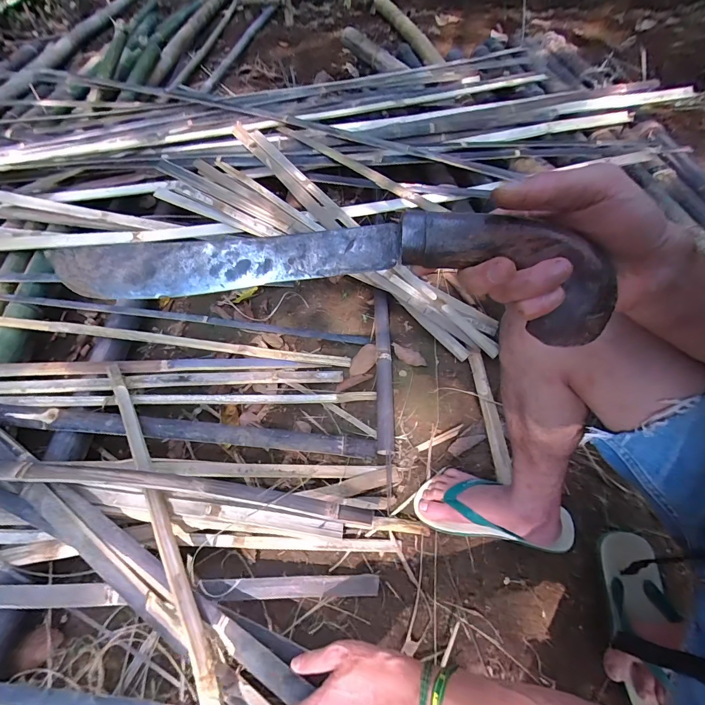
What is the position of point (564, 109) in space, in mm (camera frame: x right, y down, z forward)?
(623, -714, 1073)

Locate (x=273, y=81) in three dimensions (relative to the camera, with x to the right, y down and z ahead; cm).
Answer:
(-41.8, -142.9, 192.7)

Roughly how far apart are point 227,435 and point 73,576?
1.038ft

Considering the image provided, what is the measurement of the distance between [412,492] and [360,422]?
17.9 centimetres

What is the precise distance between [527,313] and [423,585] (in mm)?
580

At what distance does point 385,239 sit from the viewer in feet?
0.794

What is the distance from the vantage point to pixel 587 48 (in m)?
1.487

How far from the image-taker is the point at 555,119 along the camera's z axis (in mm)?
1052

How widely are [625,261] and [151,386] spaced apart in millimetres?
813

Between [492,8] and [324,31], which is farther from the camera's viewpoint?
[324,31]

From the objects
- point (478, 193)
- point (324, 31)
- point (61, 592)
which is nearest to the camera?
point (61, 592)

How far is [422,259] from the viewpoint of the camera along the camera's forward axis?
0.774ft

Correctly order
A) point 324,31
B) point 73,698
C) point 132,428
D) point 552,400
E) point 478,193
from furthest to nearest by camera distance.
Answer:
point 324,31 > point 478,193 > point 132,428 > point 73,698 > point 552,400

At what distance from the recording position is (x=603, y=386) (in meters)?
0.355

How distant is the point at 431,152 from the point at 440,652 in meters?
1.116

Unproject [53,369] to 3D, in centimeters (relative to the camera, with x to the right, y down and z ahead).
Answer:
(-61.3, 3.5, 74.9)

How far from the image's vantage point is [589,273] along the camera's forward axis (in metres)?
0.215

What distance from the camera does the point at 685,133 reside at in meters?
1.262

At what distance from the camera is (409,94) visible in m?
1.171

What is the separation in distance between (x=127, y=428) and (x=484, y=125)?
1198 mm

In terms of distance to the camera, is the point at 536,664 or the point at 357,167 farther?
the point at 357,167

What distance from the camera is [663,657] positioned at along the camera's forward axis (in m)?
0.417
